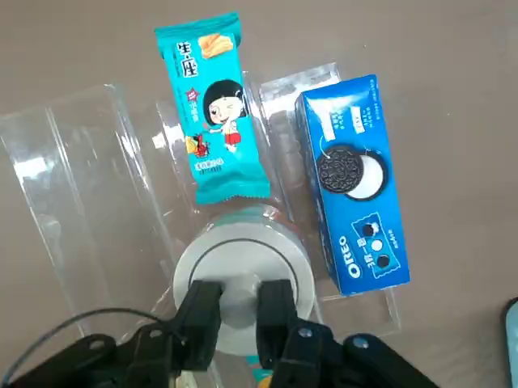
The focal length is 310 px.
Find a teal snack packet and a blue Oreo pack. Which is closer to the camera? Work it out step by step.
Teal snack packet: at (198, 50), depth ≈ 20.1 cm
Blue Oreo pack: at (341, 121), depth ≈ 24.7 cm
Compare the depths: 20.1 < 24.7
Closer to the camera: teal snack packet
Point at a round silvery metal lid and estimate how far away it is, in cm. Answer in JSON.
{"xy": [239, 255], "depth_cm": 16.3}
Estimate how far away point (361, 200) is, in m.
0.256
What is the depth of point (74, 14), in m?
0.314
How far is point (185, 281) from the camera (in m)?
0.172
